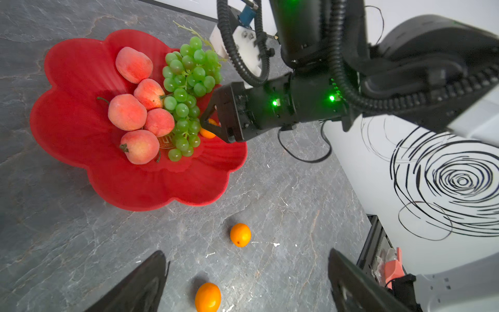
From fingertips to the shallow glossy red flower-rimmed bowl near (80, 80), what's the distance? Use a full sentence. The separation between the fingertips and the shallow glossy red flower-rimmed bowl near (80, 80) measures 27.2 centimetres.
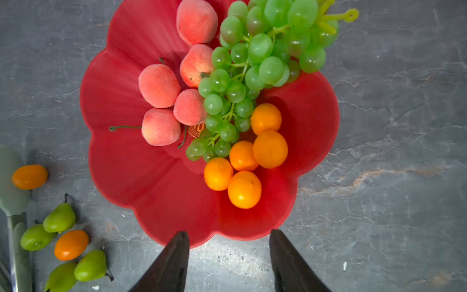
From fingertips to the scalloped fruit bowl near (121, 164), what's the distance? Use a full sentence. The separation between the fingertips and the scalloped fruit bowl near (121, 164) measures 15.7 centimetres.
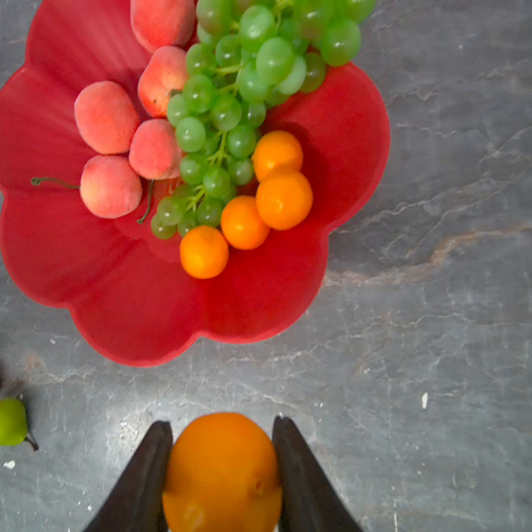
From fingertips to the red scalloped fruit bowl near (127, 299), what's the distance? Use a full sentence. The separation between the fingertips and the red scalloped fruit bowl near (127, 299) measures 12.8 centimetres.
